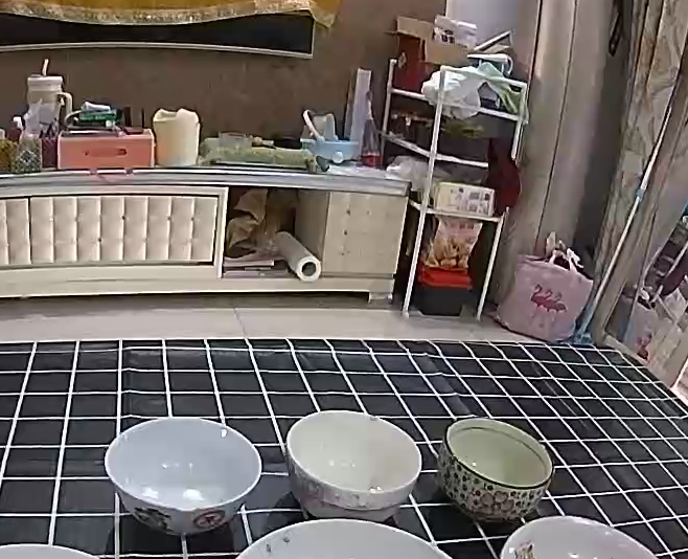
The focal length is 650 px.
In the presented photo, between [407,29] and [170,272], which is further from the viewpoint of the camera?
[407,29]

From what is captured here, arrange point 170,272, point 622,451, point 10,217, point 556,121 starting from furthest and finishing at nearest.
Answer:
point 556,121, point 170,272, point 10,217, point 622,451

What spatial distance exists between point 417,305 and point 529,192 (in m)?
0.564

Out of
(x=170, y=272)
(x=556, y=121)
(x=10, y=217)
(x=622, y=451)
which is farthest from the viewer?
(x=556, y=121)

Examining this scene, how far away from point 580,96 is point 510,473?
1.858m

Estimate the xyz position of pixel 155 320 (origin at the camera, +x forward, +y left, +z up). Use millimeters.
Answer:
(1776, 537, -112)

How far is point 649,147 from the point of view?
6.910 ft

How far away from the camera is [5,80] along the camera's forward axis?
5.853 feet

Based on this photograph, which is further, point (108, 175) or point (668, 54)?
point (668, 54)

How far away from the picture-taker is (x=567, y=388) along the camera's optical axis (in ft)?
2.664

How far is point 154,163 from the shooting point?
176.1cm

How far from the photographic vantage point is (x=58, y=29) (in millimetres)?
1748

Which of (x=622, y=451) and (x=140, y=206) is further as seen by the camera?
(x=140, y=206)

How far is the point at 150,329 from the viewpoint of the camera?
1724mm

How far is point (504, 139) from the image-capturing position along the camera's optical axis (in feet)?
6.745

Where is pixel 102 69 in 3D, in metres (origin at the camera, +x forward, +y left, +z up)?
(1.887, 0.720, 0.706)

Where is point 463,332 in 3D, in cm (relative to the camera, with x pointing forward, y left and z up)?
(209.3, -39.6, -16.0)

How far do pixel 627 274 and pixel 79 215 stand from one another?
6.255 feet

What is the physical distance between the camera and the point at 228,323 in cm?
183.5

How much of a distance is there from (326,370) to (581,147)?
1763 millimetres

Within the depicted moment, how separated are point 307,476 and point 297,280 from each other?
5.156 feet

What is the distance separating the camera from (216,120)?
6.815 feet

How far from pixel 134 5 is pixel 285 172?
711 mm
